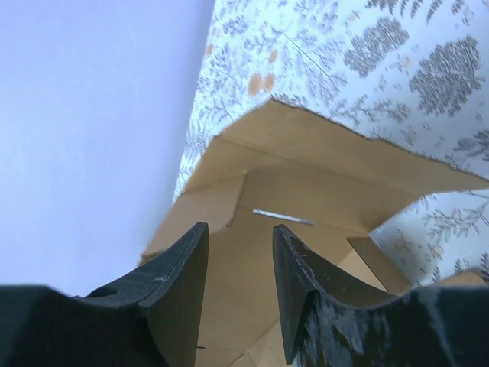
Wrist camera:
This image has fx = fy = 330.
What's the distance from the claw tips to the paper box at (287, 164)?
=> The paper box at (287, 164) sits 71 millimeters from the gripper's fingertips.
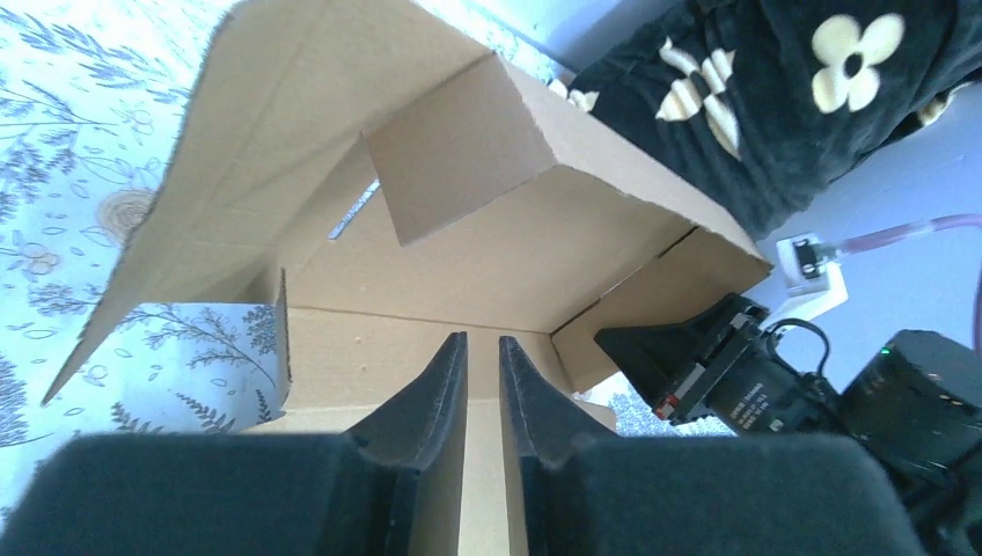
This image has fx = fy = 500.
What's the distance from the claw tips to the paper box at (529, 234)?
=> The paper box at (529, 234) sits 157 millimeters from the gripper's fingertips.
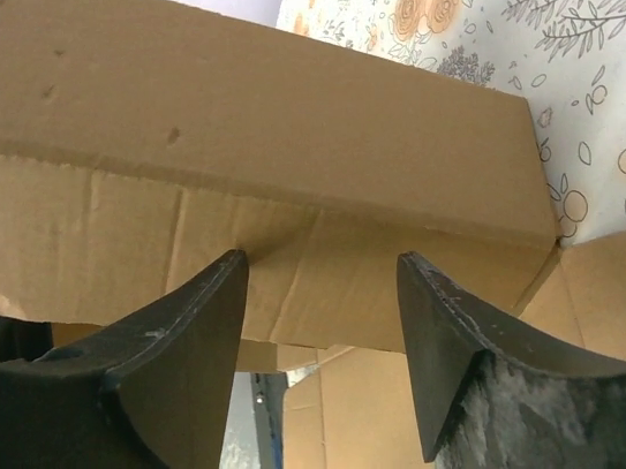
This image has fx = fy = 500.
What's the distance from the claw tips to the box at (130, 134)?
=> The box at (130, 134) sits 65 millimeters from the gripper's fingertips.
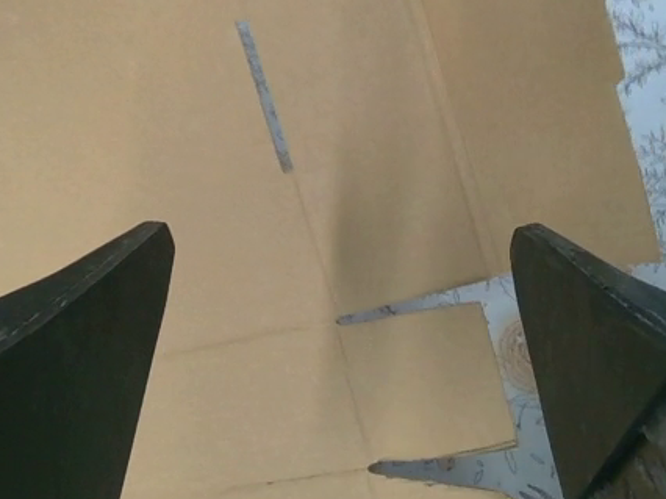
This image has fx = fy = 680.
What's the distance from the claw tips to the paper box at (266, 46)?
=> The paper box at (266, 46) sits 124 millimeters from the gripper's fingertips.
